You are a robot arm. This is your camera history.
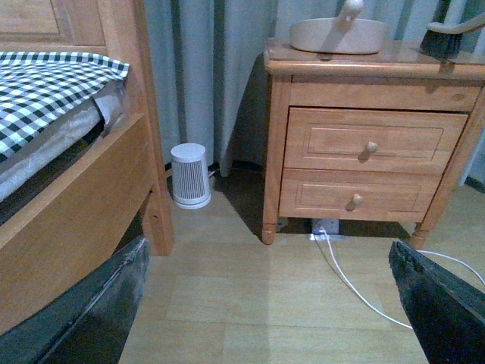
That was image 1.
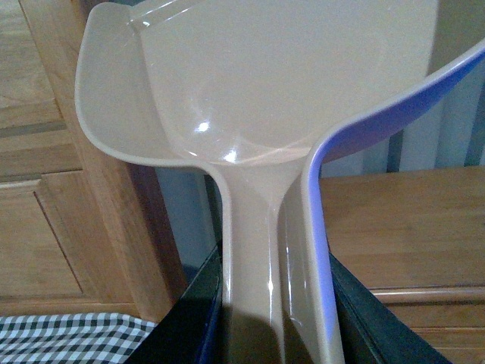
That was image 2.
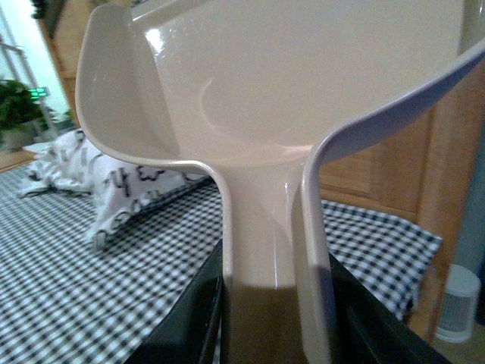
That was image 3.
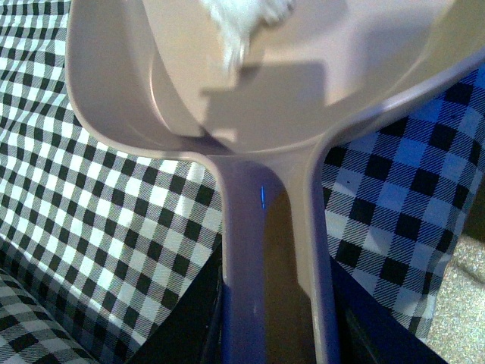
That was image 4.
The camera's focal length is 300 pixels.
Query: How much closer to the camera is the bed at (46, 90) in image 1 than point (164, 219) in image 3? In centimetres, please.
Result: 29.1 cm
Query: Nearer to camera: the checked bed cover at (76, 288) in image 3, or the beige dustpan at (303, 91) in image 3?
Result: the beige dustpan
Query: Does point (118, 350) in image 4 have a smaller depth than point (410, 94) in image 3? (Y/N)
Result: N
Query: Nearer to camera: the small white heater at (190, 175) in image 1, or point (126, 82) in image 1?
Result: point (126, 82) in image 1
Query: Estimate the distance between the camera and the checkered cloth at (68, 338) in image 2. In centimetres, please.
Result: ~45.7 cm
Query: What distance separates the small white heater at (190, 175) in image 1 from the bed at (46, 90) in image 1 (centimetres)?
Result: ~60.6 cm
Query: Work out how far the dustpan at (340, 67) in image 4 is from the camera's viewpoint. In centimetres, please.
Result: ~15.0 cm
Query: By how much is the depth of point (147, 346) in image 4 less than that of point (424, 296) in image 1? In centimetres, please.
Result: 2.4 cm
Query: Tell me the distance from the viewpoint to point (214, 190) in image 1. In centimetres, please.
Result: ~115.6 cm
